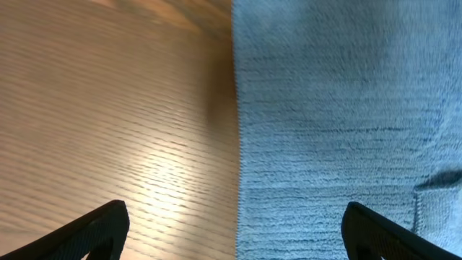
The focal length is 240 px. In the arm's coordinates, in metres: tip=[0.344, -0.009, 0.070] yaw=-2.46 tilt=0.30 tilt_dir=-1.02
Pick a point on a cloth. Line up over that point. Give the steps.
Cloth: at (349, 64)
Where the gripper would land: (227, 158)
Error right in the picture ≈ 0.084 m
Error up in the picture ≈ 0.068 m
Picture right, in the arm's axes = (cos(yaw), sin(yaw)) = (cos(-2.46), sin(-2.46)) = (-0.777, -0.630)
Picture up, in the arm's axes = (-sin(yaw), cos(yaw)) = (0.630, -0.777)
Move = error right × picture right + error up × picture up = 0.084 × (-0.777, -0.630) + 0.068 × (0.630, -0.777) = (-0.022, -0.106) m
New position = tip + move = (0.344, -0.009) + (-0.022, -0.106) = (0.322, -0.115) m
Length of the move = √((-0.022)² + (-0.106)²) = 0.108 m
Already lined up (within 0.02 m)? 0.108 ≥ 0.02, so no
